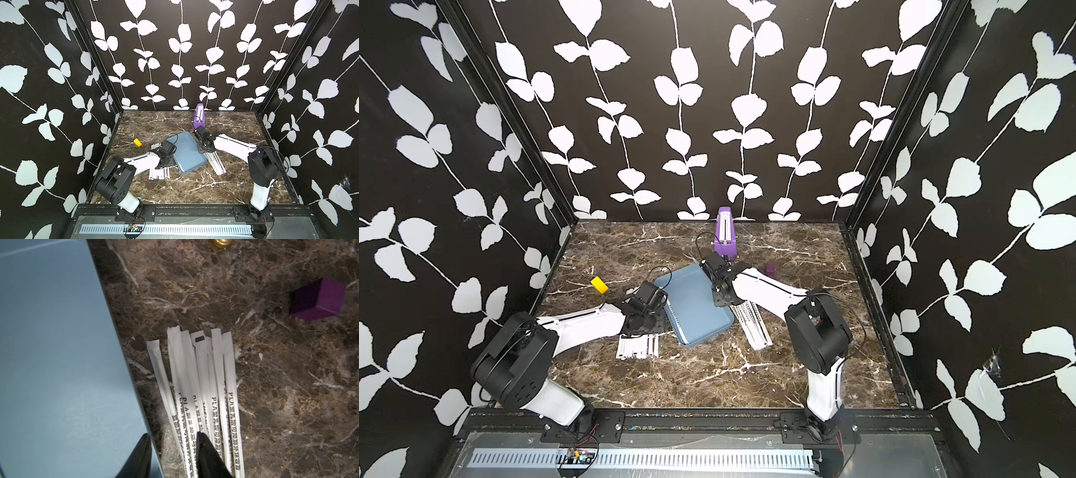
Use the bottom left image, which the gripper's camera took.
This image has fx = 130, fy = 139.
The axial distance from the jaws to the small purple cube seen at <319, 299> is 8.6 cm.
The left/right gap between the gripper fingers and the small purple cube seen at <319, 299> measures 14.7 cm to the right.
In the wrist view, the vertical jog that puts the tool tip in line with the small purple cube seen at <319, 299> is 8.0 cm up.
